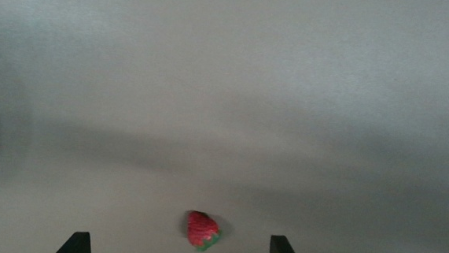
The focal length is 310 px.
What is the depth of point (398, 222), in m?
0.311
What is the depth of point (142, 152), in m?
0.291
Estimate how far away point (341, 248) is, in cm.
31.8
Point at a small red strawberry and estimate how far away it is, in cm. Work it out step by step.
Pixel: (203, 232)
Endpoints: (188, 217), (213, 243)
Span in the image = sqrt((213 - 188)**2 + (243 - 217)**2) = 36 px
Real span ~ 3.5 cm
Distance = focal length * real span / span in the image = 310 * 3.5 / 36 = 30.1 cm
